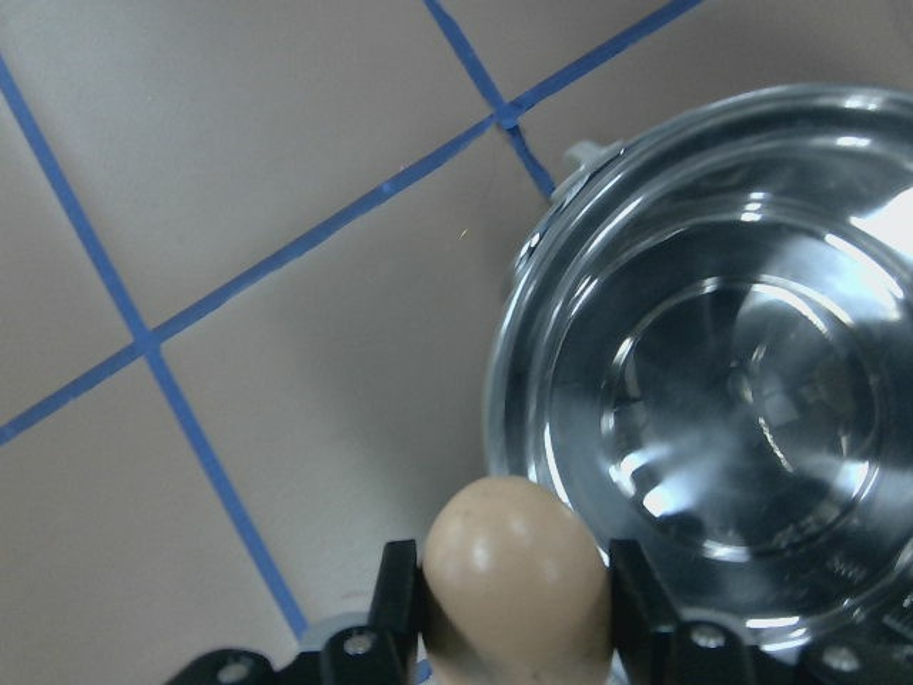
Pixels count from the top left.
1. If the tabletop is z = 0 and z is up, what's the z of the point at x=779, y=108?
5.1 inches
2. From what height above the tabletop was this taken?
14.0 inches
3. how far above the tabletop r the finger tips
7.6 inches
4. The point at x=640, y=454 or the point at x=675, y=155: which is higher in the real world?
The point at x=675, y=155
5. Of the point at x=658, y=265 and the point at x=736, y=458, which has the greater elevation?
The point at x=658, y=265
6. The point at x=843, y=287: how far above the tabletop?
2.2 inches
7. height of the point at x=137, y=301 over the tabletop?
0.0 inches
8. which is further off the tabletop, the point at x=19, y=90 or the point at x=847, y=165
The point at x=847, y=165
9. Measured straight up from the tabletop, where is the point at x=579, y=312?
3.0 inches
